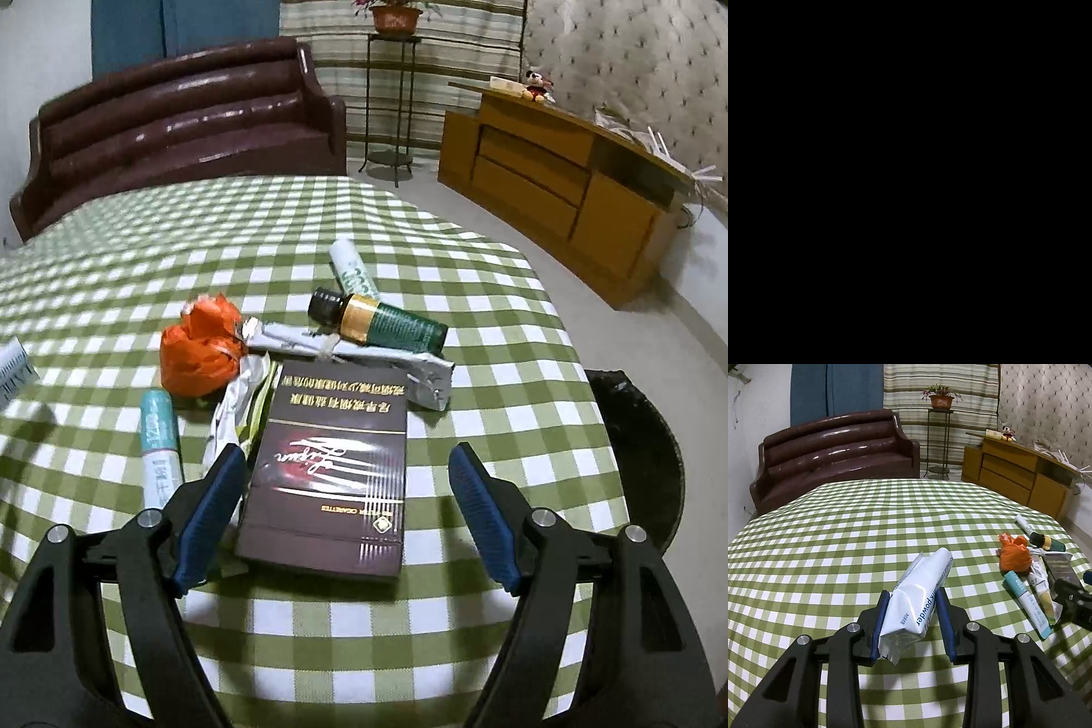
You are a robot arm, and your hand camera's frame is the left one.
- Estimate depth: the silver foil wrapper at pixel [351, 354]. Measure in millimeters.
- 153 millimeters or so.
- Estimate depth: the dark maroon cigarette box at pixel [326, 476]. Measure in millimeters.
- 104 millimeters or so.
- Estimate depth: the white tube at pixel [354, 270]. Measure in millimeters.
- 196 millimeters or so.
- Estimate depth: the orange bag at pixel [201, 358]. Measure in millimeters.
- 128 millimeters or so.
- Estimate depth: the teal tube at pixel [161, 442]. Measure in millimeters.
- 119 millimeters or so.
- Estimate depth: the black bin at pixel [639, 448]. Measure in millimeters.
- 283 millimeters or so.
